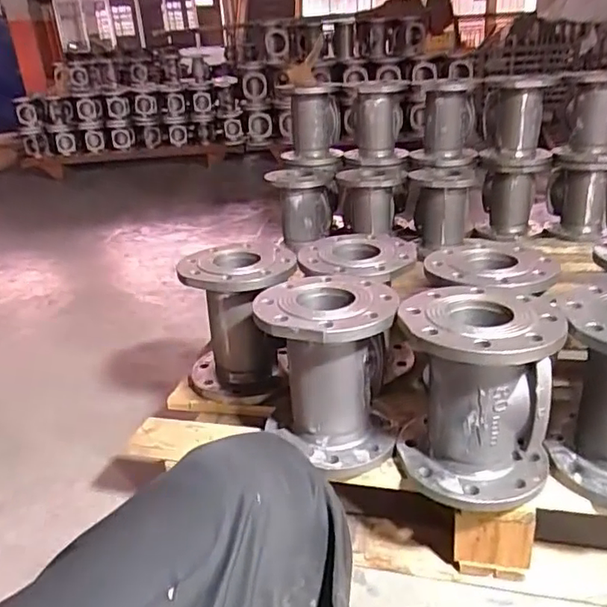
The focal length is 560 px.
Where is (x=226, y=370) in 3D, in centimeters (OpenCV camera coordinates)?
(-13.1, 11.4, 95.6)

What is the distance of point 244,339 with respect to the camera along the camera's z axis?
3.033ft

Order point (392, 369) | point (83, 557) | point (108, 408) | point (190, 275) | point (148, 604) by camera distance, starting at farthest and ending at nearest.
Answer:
point (108, 408), point (392, 369), point (190, 275), point (83, 557), point (148, 604)

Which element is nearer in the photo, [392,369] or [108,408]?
[392,369]

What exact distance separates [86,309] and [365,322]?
1366 millimetres

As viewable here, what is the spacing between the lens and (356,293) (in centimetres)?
76.7

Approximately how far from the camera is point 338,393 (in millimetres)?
766

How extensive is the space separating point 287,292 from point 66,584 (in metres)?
0.516

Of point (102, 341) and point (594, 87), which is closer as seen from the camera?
point (594, 87)

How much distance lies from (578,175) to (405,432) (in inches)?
42.85

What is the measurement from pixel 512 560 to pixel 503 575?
0.106 ft

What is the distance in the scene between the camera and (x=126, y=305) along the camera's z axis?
181.5cm

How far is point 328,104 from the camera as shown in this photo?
4.799 ft

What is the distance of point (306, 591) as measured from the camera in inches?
12.85

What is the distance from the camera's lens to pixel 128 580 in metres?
0.303

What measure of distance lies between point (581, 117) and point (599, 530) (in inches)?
40.54

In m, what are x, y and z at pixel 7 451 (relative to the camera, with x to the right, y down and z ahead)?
(-0.615, 0.307, 1.173)

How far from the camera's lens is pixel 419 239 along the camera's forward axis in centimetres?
163.1

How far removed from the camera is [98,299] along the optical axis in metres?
1.863

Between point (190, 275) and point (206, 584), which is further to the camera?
point (190, 275)

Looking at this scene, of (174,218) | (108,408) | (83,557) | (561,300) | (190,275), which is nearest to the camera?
(83,557)

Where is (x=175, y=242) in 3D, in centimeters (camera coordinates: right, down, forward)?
(-52.7, -25.1, 230.7)

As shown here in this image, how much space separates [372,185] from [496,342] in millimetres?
898
